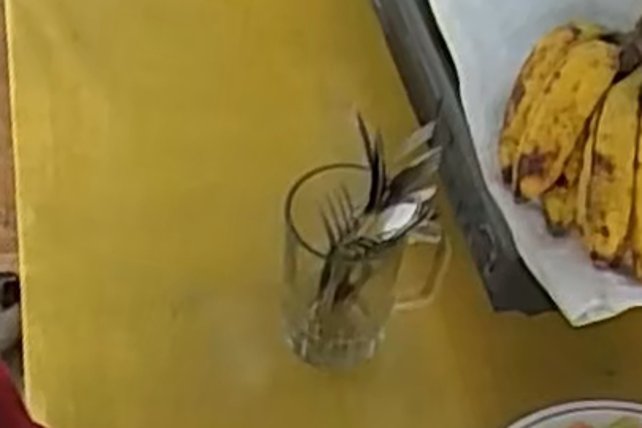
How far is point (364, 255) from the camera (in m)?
0.639
